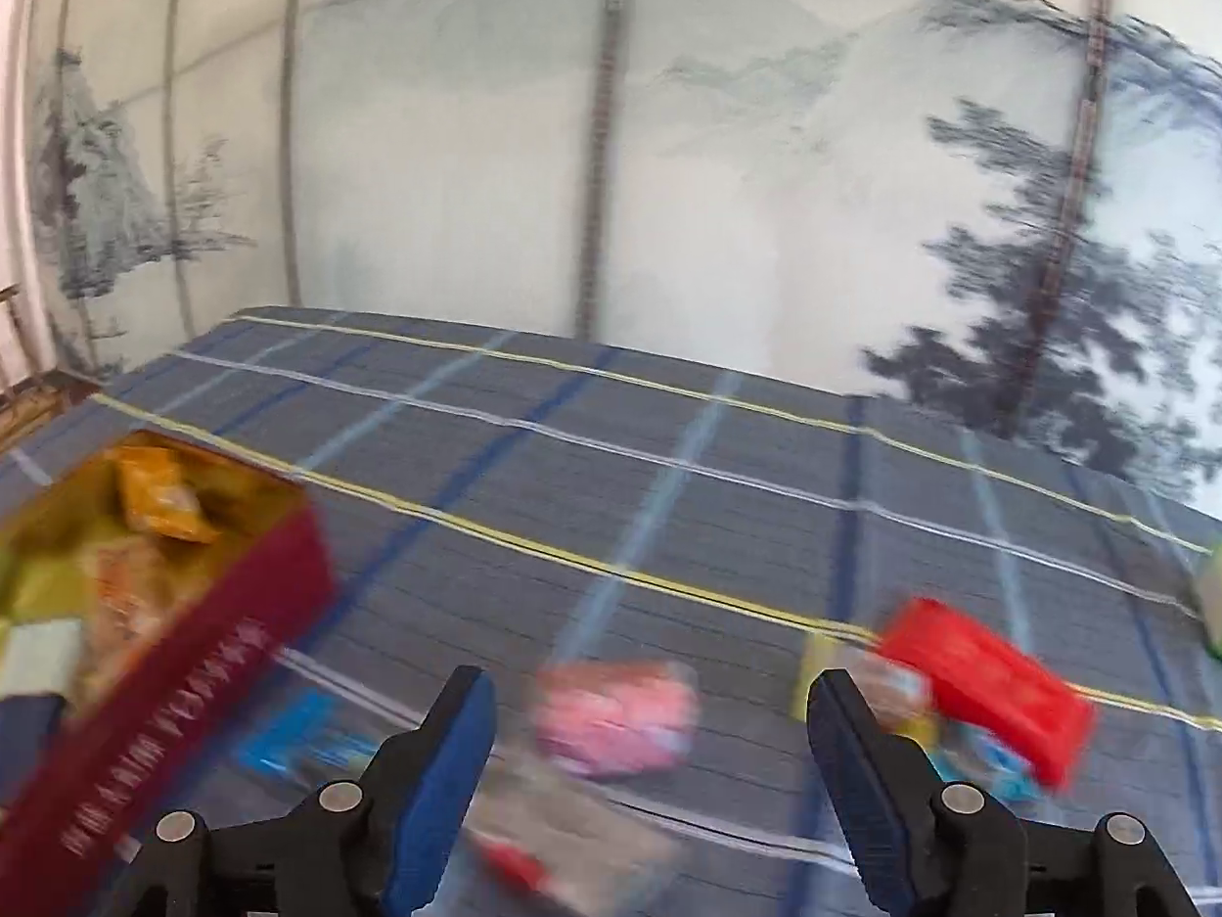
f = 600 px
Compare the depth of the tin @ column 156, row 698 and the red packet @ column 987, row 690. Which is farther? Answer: The red packet.
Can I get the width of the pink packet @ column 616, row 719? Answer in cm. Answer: Approx. 5.3 cm.
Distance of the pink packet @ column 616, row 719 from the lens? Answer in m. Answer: Approx. 0.179 m.
